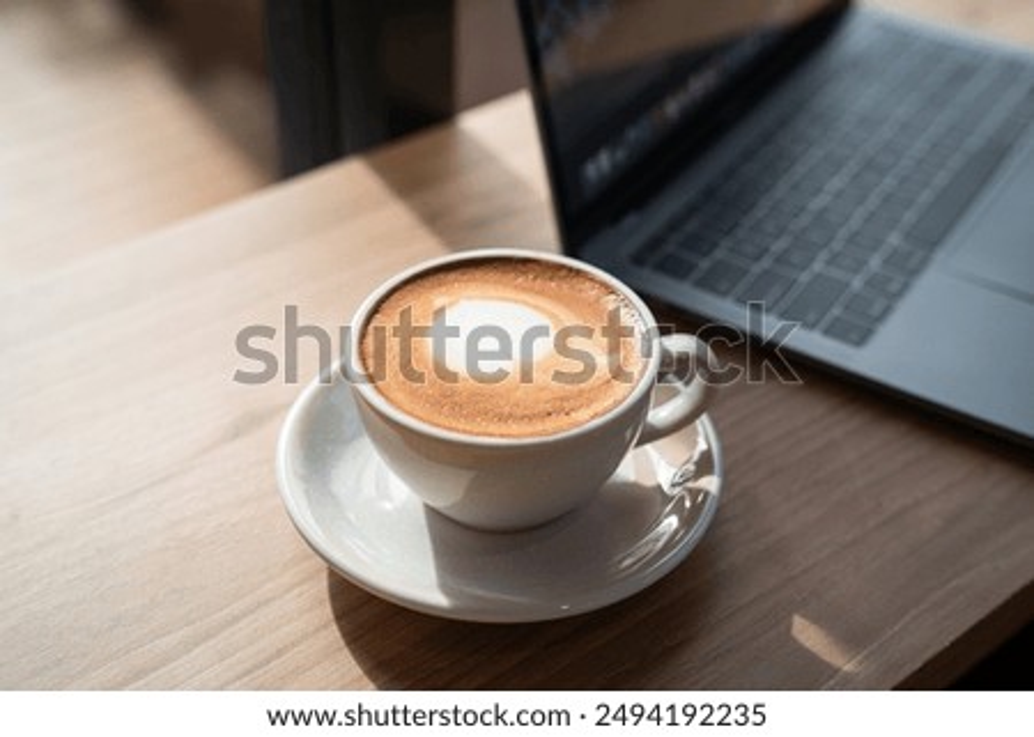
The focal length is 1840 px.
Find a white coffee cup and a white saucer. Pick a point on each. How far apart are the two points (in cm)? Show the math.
White coffee cup: pixel (529, 460), depth ≈ 58.8 cm
White saucer: pixel (488, 561), depth ≈ 62.0 cm
Offset in the image plane ≈ 3.8 cm
Depth offset = 62.0 - 58.8 = 3.2 cm
Straight-line distance = √(offset in the image plane² + depth offset²) = √(3.8² + 3.2²) = 5.0 cm
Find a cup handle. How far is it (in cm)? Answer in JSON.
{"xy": [685, 382], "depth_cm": 65.0}
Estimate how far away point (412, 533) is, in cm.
62.8
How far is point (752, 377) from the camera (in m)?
0.720
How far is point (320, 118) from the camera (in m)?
0.933
